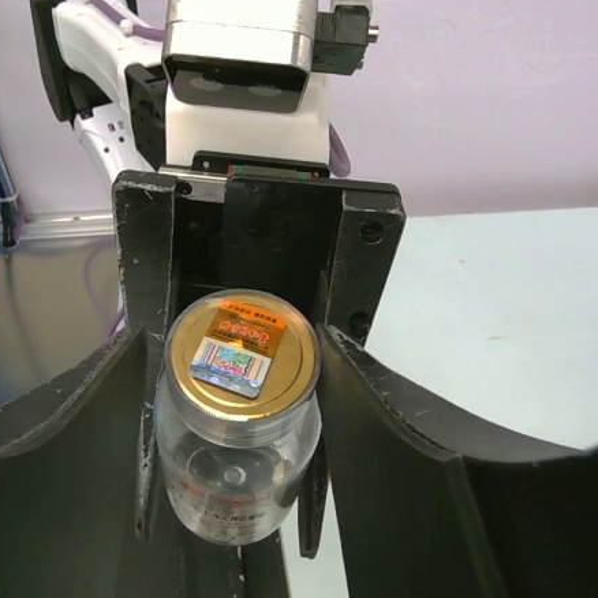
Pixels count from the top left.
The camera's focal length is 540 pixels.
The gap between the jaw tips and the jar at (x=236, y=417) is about 2.6 cm.
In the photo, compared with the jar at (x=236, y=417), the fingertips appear higher.
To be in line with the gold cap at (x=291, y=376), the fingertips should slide 1.6 cm right.
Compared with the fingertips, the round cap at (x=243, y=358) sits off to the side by 0.4 cm right.
